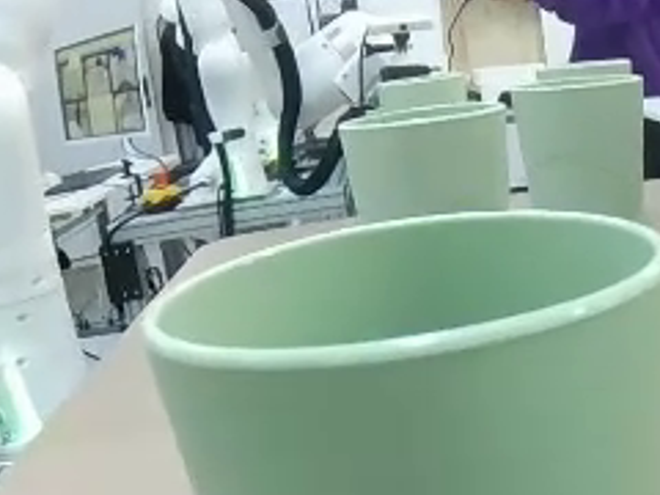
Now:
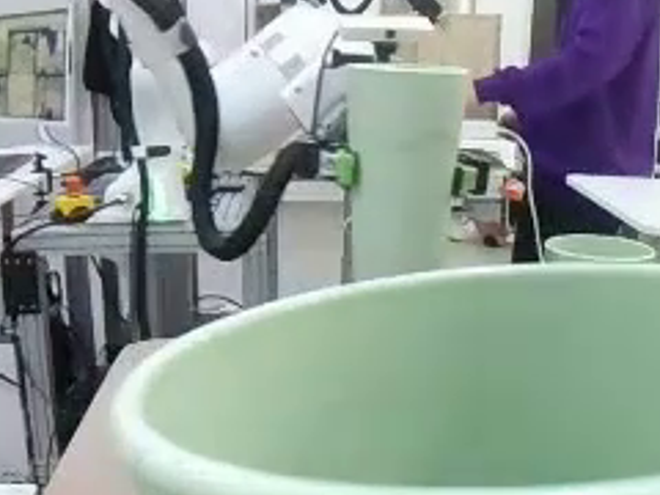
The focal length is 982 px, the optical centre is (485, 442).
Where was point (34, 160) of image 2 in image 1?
[122, 169]
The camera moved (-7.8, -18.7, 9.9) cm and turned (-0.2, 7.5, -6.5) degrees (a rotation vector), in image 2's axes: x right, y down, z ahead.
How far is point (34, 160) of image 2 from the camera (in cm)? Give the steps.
In image 1: (122, 169)
Lens distortion: too large to triangulate
Depth ≈ 269.5 cm
